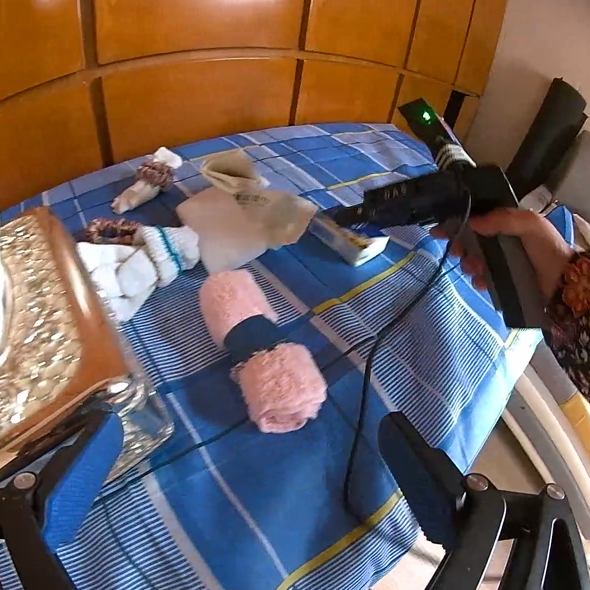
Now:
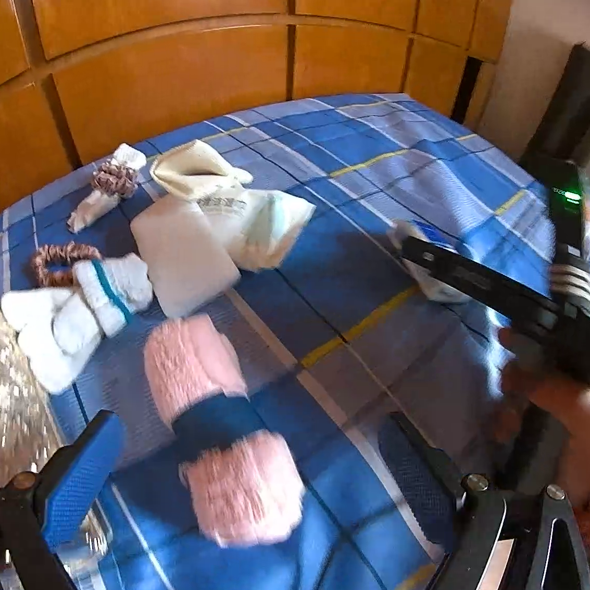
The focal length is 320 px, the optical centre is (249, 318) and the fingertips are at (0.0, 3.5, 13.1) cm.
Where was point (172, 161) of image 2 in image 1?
[217, 162]
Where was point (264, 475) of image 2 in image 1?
[301, 365]
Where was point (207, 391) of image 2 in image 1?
[254, 314]
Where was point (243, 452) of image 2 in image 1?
[285, 350]
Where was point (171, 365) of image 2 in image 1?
[226, 296]
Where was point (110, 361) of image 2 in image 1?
[163, 304]
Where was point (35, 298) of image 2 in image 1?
[103, 250]
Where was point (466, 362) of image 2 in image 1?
[434, 316]
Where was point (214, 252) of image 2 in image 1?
[247, 232]
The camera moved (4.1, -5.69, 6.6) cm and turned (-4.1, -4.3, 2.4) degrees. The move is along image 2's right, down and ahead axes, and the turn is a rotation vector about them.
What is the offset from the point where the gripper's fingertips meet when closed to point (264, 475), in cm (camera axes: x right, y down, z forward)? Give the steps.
In image 1: (301, 365)
Lens distortion: too large to triangulate
Estimated depth ≈ 13.1 cm
Right of the camera ≈ 0.7 cm
Down from the camera ≈ 7.1 cm
From the fingertips = (right, down, depth) − fingertips = (0.7, 7.1, 13.1) − (0.0, 3.5, 13.1) = (0.7, 3.6, 0.0) cm
Between the fingers? no
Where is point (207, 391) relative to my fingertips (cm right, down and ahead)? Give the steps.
In image 1: (254, 314)
Lens distortion: small
Corrected for the turn = (254, 314) rotated by (4.1, 4.3, -2.4) degrees = (278, 290)
Shift in y = 290 − 391 = -101 px
Pixels from centre = 290 − 318 = -28 px
Depth = (focal length × move down − pixels from centre × move ahead) ÷ shift = (320 × (-5.69) − (-28) × 6.6) ÷ (-101) = (-1820.8 − (-184.8)) ÷ (-101) = -1636 ÷ (-101) = 16.2 cm
Right of the camera = (x − centre x) × depth ÷ focal length = (207 − 249) × 16.2 ÷ 320 = -2.1 cm
Down from the camera = (y − centre y) × depth ÷ focal length = (391 − 318) × 16.2 ÷ 320 = 3.7 cm
From the fingertips = (right, down, depth) − fingertips = (-2.1, 3.7, 16.2) − (0.0, 3.5, 13.1) = (-2.1, 0.2, 3.1) cm
Between the fingers? no
